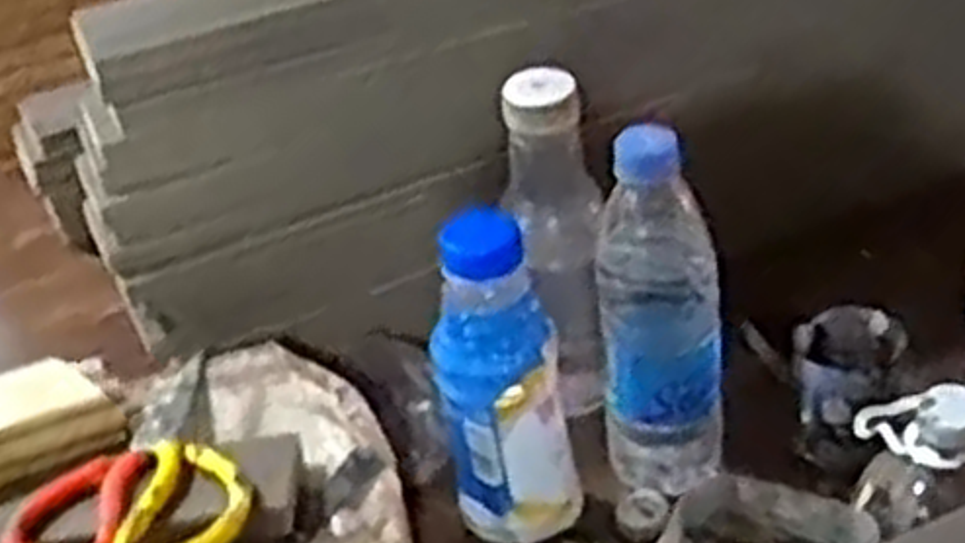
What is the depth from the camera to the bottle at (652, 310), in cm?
81.2
